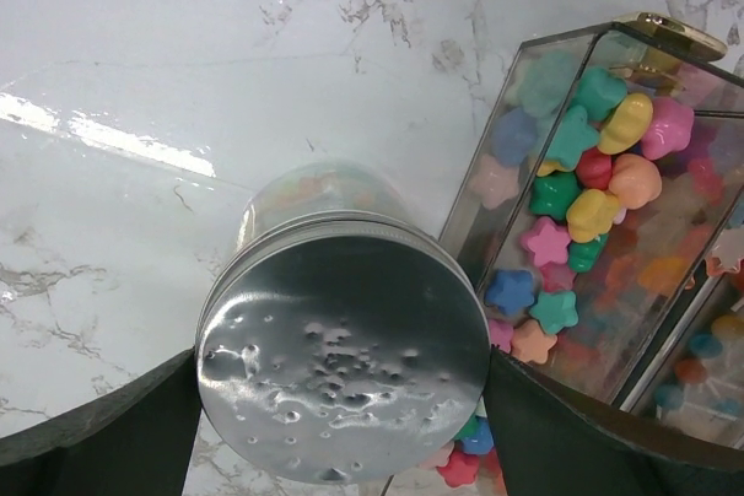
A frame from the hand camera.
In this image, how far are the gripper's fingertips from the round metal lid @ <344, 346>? ~0.9 in
